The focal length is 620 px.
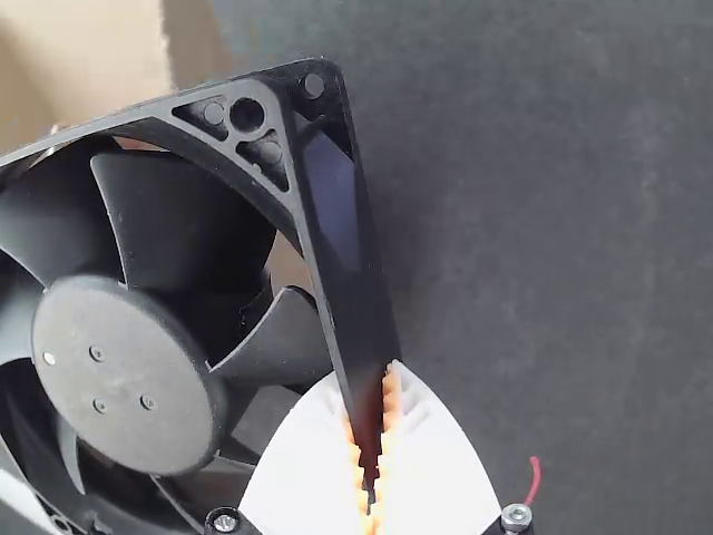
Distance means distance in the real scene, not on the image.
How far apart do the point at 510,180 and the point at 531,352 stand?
98mm

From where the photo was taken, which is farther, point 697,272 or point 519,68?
point 519,68

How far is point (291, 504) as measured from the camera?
104 millimetres

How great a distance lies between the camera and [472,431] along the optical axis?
1.135 feet

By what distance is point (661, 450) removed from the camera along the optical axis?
0.304 metres

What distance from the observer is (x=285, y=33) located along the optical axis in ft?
1.270

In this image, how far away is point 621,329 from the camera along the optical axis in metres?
0.315

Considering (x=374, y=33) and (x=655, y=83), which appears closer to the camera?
(x=655, y=83)

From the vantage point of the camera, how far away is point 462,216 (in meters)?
0.347

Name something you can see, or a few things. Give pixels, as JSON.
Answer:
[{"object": "fan", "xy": [167, 323]}]

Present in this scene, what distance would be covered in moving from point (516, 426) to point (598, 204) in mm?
135

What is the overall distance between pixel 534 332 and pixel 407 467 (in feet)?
0.774

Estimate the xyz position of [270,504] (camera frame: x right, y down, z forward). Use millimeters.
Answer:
(-17, 40, 103)

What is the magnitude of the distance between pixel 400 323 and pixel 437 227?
6.0 centimetres

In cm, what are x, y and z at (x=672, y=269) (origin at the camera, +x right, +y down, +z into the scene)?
(17.1, -0.7, 30.3)

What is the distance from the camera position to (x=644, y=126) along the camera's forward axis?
0.307m

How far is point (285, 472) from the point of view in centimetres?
11.2

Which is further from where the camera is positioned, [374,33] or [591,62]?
[374,33]
